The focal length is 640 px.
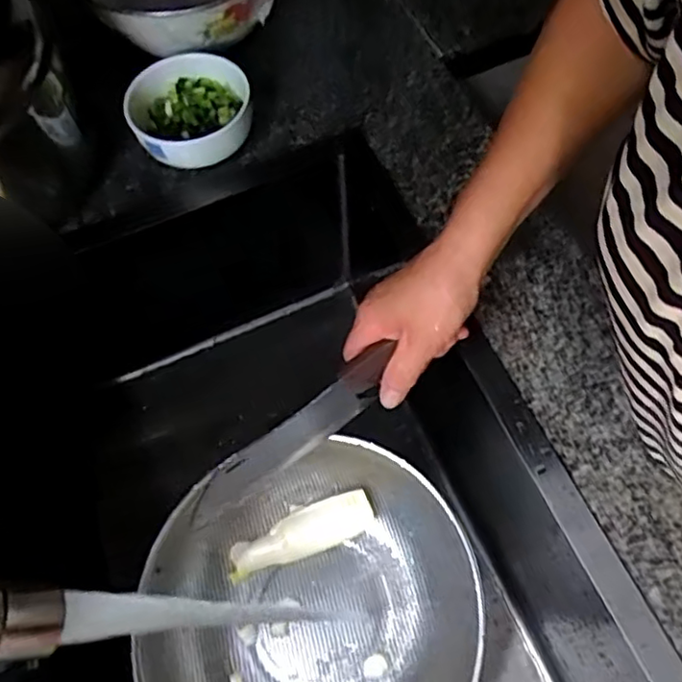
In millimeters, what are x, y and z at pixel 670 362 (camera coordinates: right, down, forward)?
(136, 9, 259)

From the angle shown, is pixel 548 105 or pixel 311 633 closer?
pixel 548 105

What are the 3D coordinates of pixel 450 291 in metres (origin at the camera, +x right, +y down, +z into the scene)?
(0.070, -0.031, 0.401)

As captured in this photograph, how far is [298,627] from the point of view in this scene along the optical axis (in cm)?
60.2

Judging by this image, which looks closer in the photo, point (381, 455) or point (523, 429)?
point (523, 429)

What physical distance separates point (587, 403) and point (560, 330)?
5.9cm

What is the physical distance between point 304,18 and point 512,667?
2.104 feet

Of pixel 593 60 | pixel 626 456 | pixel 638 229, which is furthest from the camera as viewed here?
pixel 626 456

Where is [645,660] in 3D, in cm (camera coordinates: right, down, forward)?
(18.2, 19.0, 39.0)

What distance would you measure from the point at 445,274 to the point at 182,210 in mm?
260

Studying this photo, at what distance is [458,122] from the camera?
57.3 centimetres

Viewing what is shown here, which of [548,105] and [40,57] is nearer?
[548,105]

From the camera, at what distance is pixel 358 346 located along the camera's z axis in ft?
1.452

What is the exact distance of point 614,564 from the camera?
415mm

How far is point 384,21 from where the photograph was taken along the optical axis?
62.6 cm

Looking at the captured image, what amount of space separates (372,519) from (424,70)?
17.15 inches

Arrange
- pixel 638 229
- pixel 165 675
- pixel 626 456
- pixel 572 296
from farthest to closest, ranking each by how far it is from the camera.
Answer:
pixel 165 675 → pixel 572 296 → pixel 626 456 → pixel 638 229

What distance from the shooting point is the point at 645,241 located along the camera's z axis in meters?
0.255

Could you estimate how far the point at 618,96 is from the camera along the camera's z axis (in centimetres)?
37.2

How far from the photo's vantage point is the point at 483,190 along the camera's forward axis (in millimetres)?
391

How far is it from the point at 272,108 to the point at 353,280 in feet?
0.729

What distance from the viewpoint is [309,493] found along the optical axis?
642 mm

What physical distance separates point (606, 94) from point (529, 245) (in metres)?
0.162
